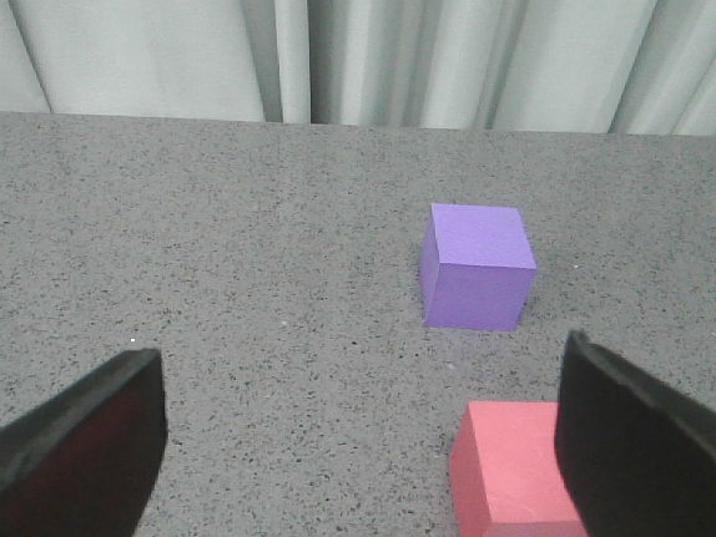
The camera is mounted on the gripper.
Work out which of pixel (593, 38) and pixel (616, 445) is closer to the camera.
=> pixel (616, 445)
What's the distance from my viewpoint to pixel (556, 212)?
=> approximately 519 mm
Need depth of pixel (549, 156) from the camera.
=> approximately 581 mm
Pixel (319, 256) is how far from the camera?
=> approximately 458 mm
